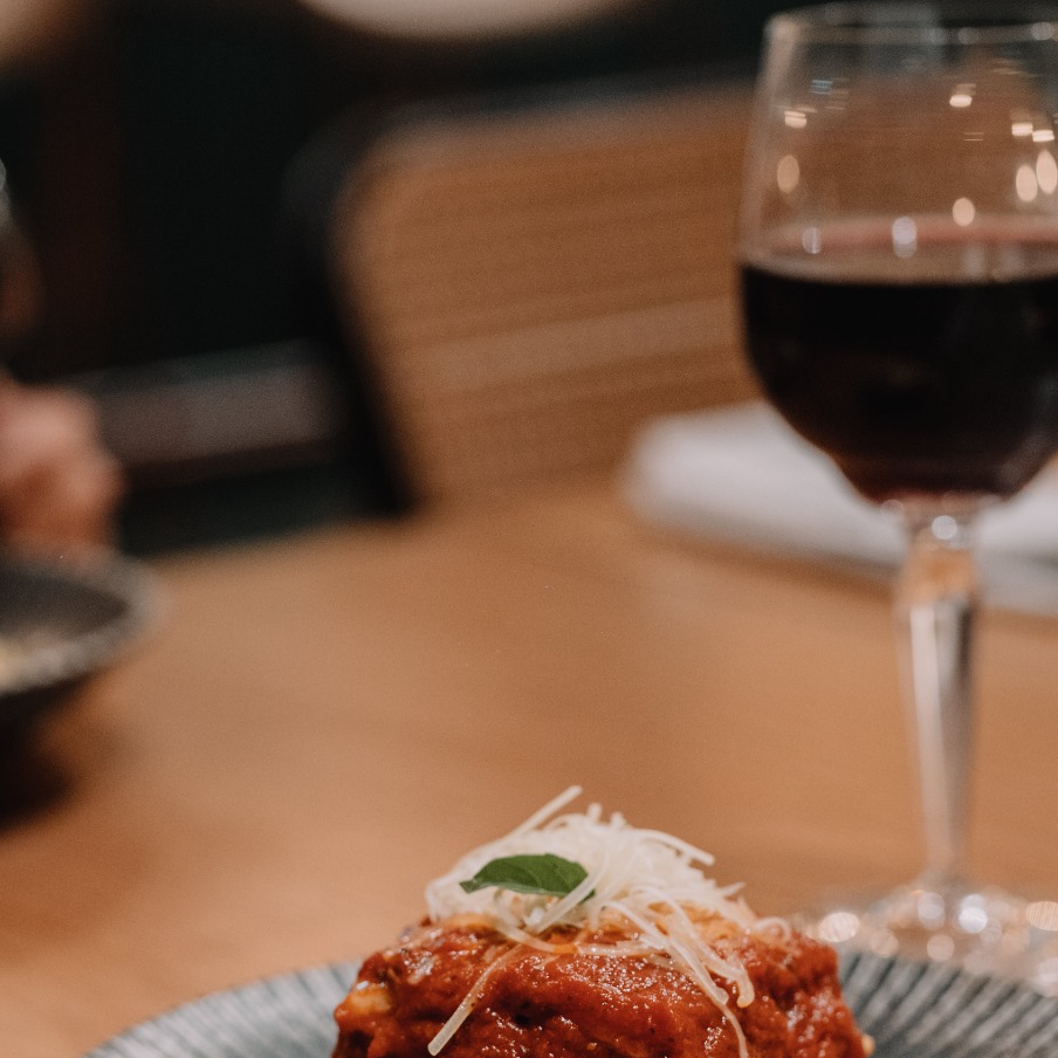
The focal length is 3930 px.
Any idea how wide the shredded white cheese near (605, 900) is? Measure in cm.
5.6 cm
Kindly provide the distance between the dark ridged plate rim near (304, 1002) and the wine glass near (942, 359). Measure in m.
0.220 m
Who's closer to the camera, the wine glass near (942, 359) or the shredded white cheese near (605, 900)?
the shredded white cheese
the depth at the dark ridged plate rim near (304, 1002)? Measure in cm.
80.0 cm
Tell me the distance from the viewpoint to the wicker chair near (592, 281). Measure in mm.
1797 mm
